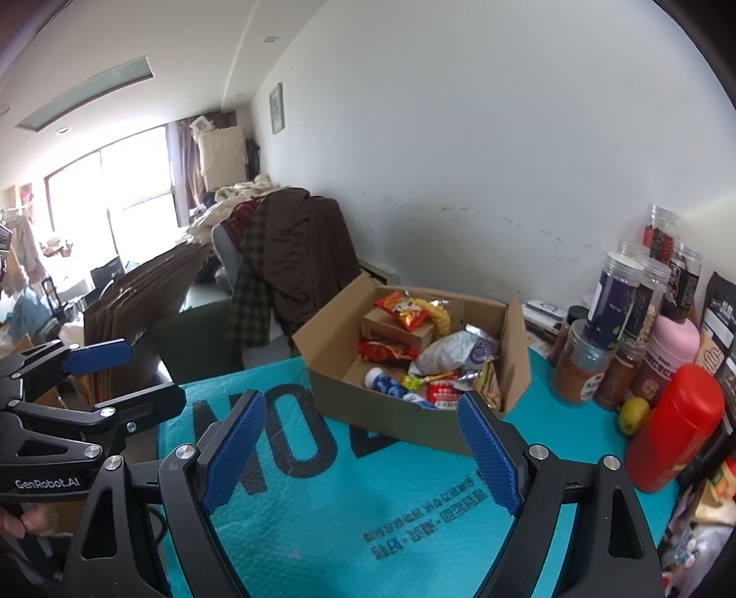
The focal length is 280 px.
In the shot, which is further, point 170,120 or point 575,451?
point 170,120

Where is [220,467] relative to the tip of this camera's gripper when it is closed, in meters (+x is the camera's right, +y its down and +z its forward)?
(-0.044, 0.009, -0.061)

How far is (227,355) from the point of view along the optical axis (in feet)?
3.412

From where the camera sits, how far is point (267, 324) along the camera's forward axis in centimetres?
86.4

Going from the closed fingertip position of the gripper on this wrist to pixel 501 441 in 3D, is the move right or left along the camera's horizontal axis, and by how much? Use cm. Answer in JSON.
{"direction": "right", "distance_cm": 4.3}

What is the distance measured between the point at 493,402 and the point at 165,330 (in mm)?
1089

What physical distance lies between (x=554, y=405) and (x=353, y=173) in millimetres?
1077

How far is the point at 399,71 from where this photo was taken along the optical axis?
0.634 m

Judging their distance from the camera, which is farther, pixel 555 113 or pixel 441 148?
pixel 441 148

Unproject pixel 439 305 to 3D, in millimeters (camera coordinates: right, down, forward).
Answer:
(120, -14, 430)

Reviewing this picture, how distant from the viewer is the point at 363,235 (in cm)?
115.8

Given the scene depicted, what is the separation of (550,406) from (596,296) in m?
0.176

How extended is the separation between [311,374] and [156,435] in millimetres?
263

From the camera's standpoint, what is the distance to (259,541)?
209 mm

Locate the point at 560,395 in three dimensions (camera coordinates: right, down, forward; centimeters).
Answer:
(29.6, 12.2, 33.9)

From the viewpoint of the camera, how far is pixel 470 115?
1.720 ft

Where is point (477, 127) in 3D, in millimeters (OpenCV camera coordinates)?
(271, -443, 526)

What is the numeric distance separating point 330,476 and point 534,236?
1.918 ft

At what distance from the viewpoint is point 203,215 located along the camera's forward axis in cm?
166.1

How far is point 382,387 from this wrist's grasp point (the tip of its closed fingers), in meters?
0.253

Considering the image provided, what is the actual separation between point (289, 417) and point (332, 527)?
0.172 meters

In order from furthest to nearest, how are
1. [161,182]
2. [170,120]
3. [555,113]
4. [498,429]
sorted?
1. [161,182]
2. [170,120]
3. [555,113]
4. [498,429]

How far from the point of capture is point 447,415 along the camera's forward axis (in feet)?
0.863

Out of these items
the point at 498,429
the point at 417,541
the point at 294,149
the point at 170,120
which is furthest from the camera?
the point at 170,120

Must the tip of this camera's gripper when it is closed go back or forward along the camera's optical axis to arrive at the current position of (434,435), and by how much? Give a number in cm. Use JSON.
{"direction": "forward", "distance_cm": 16.2}

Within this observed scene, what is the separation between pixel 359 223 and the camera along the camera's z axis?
1.154 meters
